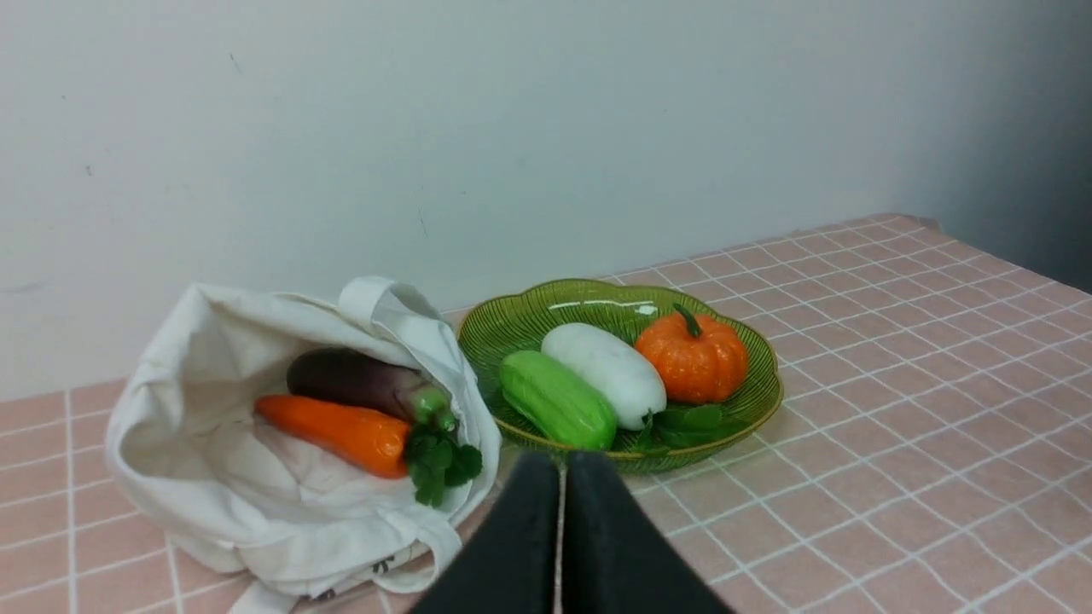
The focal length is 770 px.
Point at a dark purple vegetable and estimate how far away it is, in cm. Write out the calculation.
Position in the image: (351, 379)
Edges: (369, 407), (380, 360)
Apparent size = √((380 − 369)² + (407 − 360)²) = 48 px
Real size ≈ 3.1 cm
Distance from the camera = focal length × real size / apparent size = 770 × 3.1 / 48 = 49.7 cm
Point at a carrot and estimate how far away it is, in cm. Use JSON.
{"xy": [338, 429], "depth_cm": 48.6}
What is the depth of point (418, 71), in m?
0.596
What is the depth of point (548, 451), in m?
0.486
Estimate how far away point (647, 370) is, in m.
0.543
